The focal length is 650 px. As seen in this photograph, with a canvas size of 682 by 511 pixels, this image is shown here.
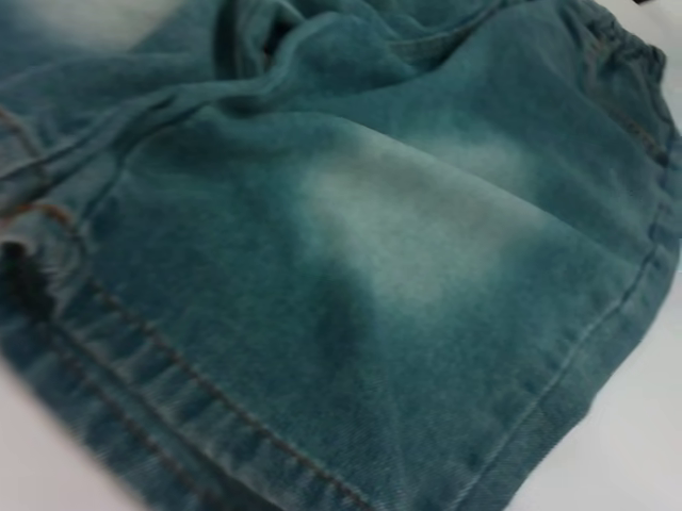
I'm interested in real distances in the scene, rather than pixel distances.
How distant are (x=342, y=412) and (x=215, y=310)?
0.054 metres

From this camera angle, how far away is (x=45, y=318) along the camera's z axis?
0.186 meters

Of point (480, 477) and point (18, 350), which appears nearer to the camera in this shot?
point (18, 350)

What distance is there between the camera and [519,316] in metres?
0.280

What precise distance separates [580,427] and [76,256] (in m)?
0.201

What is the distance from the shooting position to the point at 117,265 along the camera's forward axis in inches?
7.94

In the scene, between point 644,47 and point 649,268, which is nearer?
point 649,268

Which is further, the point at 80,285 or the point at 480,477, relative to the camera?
the point at 480,477

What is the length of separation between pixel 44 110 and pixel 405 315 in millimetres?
143

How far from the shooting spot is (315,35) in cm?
29.0

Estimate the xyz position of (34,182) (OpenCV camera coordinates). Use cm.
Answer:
(-8.6, -2.2, 18.8)

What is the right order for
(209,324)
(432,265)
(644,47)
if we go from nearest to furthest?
(209,324), (432,265), (644,47)

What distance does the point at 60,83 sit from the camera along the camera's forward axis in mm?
207

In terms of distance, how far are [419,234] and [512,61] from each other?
0.503ft

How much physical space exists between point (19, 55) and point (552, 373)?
0.240 metres

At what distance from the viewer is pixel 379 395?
22.5 centimetres

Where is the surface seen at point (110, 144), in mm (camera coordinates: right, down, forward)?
(-72, -37, 209)

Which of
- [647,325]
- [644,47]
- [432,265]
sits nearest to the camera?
[432,265]

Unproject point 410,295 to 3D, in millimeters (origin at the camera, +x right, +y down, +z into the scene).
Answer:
(30, 14, 258)

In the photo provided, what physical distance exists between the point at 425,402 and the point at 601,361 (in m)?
0.103

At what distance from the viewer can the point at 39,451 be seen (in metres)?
0.170

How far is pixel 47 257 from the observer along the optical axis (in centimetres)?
18.6

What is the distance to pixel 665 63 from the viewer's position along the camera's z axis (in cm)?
47.9
